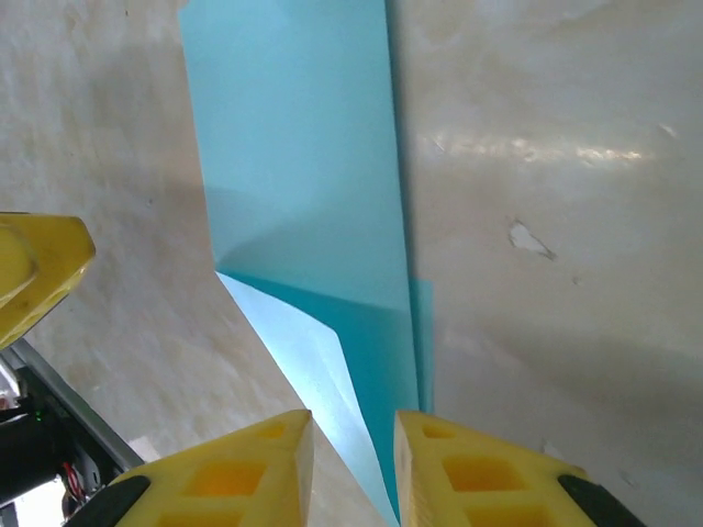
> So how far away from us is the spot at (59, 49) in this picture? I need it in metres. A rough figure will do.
0.24 metres
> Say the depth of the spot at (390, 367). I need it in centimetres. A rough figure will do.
13 centimetres
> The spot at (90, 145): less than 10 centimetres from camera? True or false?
False
